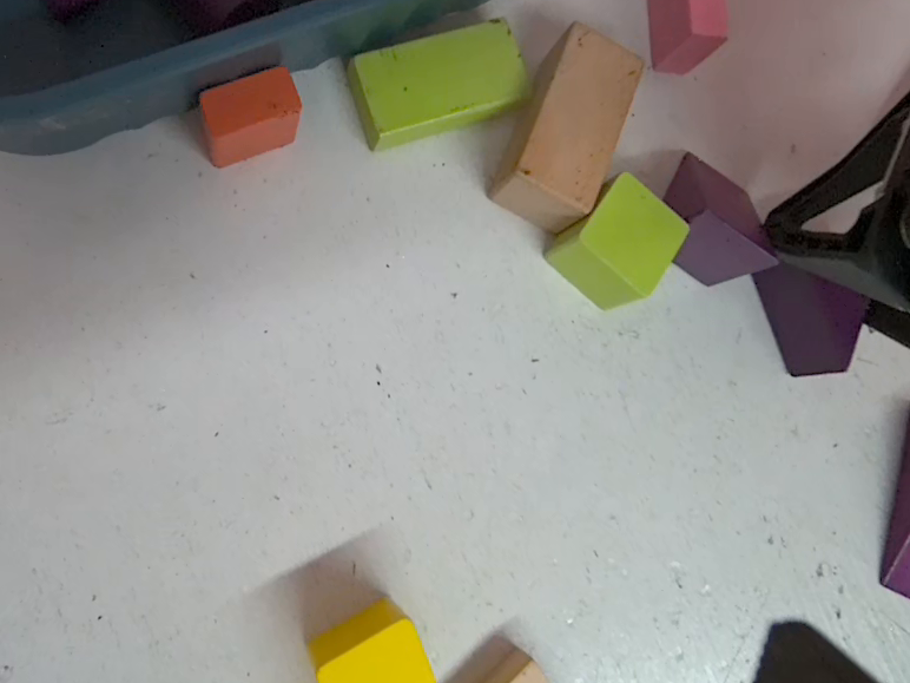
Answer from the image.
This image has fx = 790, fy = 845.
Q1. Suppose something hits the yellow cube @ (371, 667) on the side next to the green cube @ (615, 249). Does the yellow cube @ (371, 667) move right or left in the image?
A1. left

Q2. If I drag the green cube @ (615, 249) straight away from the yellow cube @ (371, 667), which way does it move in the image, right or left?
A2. right

